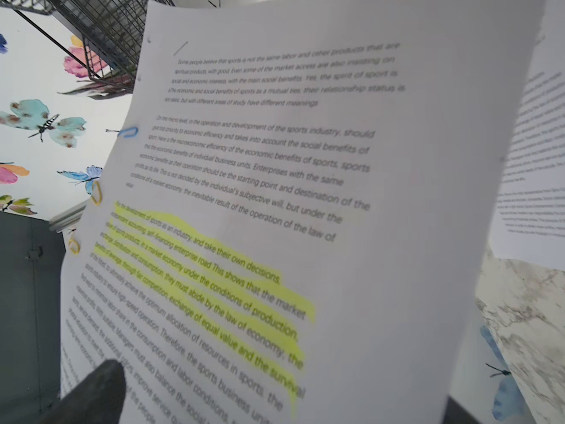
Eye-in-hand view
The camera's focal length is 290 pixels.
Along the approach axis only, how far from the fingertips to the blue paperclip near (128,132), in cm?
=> 12.5cm from the fingertips.
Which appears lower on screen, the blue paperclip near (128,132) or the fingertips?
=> The fingertips are lower in the shot.
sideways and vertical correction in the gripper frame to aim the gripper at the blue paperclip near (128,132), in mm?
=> The gripper should go 80mm to the left and 45mm up.
